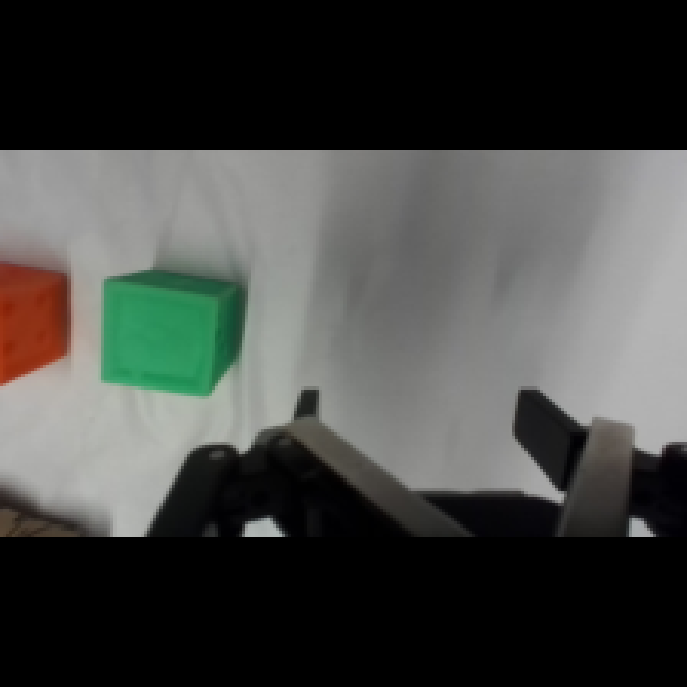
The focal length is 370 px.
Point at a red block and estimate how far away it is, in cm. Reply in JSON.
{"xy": [35, 305], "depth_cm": 20.1}
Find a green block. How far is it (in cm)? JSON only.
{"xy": [164, 329], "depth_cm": 18.1}
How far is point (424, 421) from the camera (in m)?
0.255
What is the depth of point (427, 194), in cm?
22.0
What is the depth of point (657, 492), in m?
0.103
